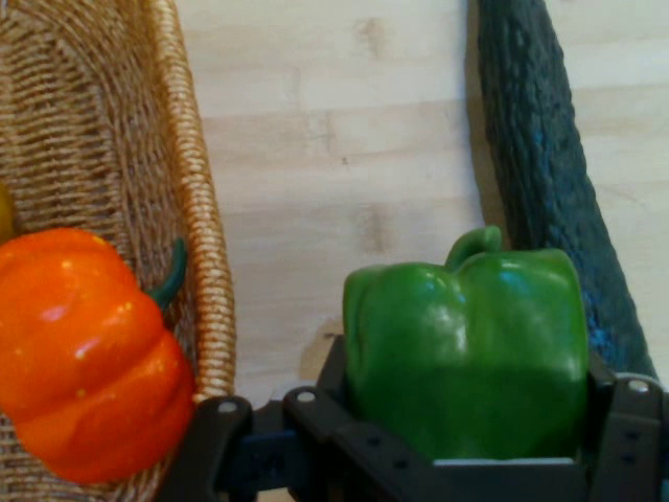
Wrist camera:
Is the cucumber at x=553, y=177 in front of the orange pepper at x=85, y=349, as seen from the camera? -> Nope
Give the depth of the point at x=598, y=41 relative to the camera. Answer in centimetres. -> 30.3 cm
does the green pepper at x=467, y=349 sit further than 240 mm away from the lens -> Nope
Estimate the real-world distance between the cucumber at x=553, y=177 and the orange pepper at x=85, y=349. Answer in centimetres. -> 18.6 cm
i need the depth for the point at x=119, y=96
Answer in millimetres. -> 282 mm
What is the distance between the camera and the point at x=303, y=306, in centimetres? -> 26.4 cm
